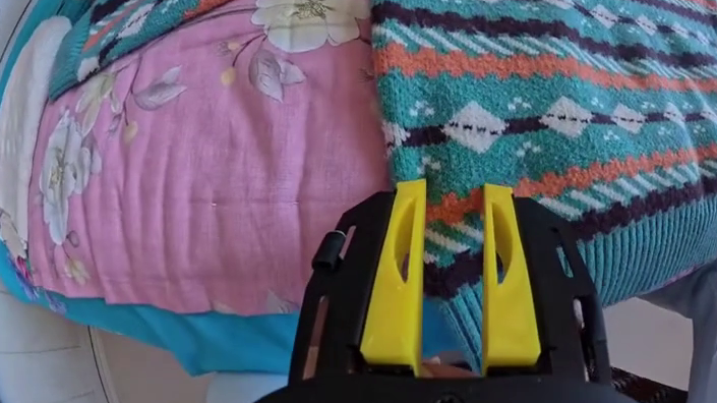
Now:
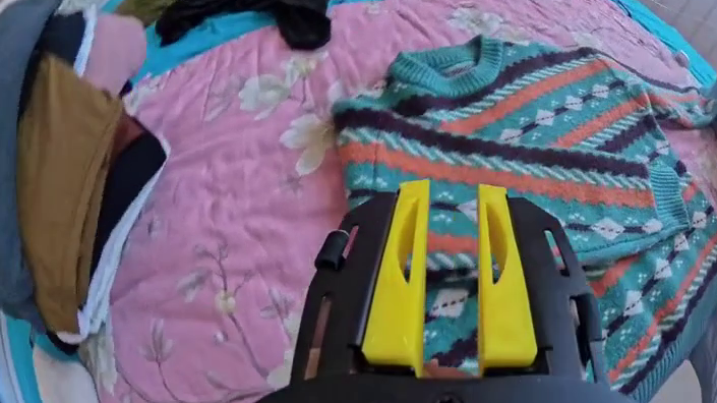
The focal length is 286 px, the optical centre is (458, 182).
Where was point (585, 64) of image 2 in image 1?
out of view
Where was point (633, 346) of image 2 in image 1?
[676, 154]
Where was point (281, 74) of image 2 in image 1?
out of view
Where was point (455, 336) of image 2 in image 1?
[481, 16]
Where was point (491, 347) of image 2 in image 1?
on the gripper
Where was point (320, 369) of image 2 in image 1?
on the gripper
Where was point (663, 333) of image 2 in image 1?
[707, 174]
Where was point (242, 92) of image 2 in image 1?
out of view
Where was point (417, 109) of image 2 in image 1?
out of view
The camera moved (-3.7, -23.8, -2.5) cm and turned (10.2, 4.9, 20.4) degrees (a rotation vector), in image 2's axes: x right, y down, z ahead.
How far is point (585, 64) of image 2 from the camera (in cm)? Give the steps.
Same point in image 1: out of view, so can't triangulate
Depth ~ 48.7 cm
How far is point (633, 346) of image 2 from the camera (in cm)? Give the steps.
Same point in image 1: (676, 154)
Lens distortion: too large to triangulate
Depth ~ 26.2 cm
